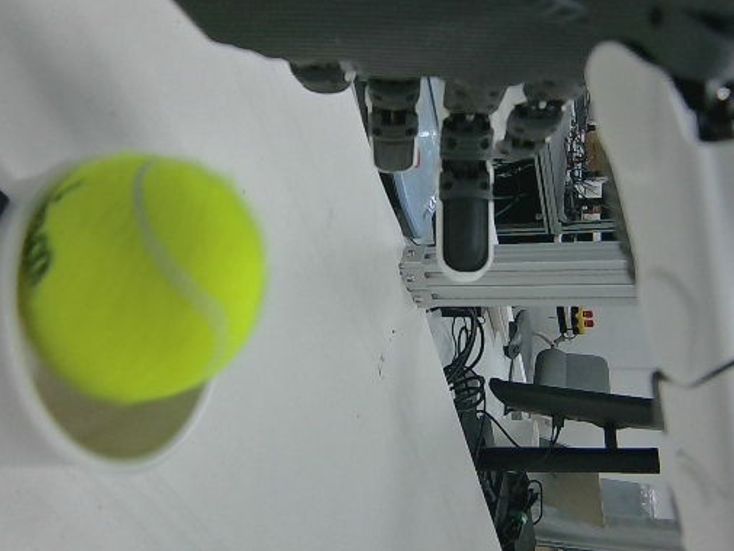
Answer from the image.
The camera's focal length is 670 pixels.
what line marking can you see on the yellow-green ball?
A pale curved seam runs across it.
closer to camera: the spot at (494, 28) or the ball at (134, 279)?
The spot at (494, 28)
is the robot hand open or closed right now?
The hand is open, with its fingers extended and not gripping anything.
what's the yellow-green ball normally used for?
It's normally used for playing tennis.
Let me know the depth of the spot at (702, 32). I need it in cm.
About 6.6cm
